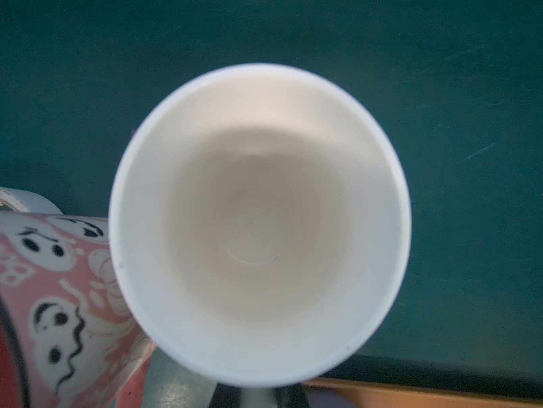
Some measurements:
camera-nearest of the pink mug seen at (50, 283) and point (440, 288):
the pink mug seen at (50, 283)
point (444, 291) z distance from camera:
17.0 cm
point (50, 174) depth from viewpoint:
16.1 cm
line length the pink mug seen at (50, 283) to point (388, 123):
20.4 cm
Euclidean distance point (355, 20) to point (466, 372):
25.2 cm
